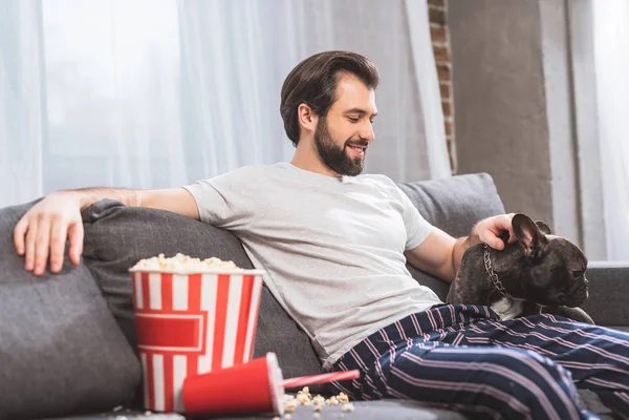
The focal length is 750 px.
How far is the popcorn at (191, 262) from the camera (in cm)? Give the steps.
Edges: (130, 268), (239, 268)
Real size ≈ 21.3 cm
Size in pixels = 239 − 130 = 109 px
Depth = focal length × real size / size in pixels = 750 × 21.3 / 109 = 146.6 cm
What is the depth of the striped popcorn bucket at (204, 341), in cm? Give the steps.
Edges: (181, 272), (181, 411)
Real size ≈ 26.8 cm
Size in pixels = 411 − 272 = 139 px
Depth = focal length × real size / size in pixels = 750 × 26.8 / 139 = 144.6 cm
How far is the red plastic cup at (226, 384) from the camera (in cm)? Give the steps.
Edges: (181, 393), (283, 390)
Real size ≈ 19.1 cm
Size in pixels = √((283 − 181)² + (393 − 390)²) = 102 px
Depth = focal length × real size / size in pixels = 750 × 19.1 / 102 = 140.4 cm
